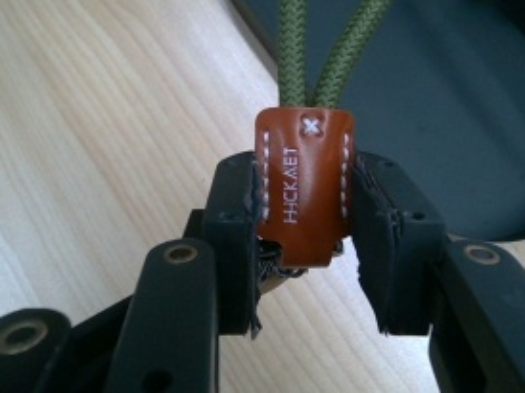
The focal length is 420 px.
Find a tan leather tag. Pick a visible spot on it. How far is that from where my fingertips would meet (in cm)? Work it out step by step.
Where the fingertips would meet: at (302, 186), depth ≈ 11.2 cm
Tan leather tag: at (305, 137), depth ≈ 8.5 cm
Forward = object depth - fingertip depth = 8.5 - 11.2 = -2.7 cm
Right of the fingertips ≈ -0.2 cm
Down from the fingertips ≈ -1.2 cm
Straight-line distance = √(forward² + right² + down²) = √((-2.7)² + (-0.2)² + (-1.2)²) = 3.0 cm
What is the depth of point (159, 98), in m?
0.263
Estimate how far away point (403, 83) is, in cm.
26.6
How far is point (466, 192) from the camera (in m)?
0.250
